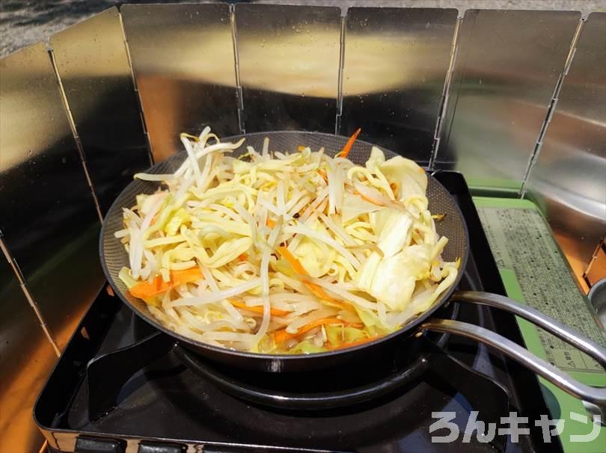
Comparing the stir-fried vegetable with the reflective stainless steel panel at (102,101), the nearer to the camera is the stir-fried vegetable.
Judging from the image, the shredded carrot at (308,327) is about 5.8 cm long.
Physically, the stir-fried vegetable is about 23.4 cm in length.
Measured in 3D, the distance from the shredded carrot at (308,327) to the green label on stove at (542,280) is 22.0 cm.
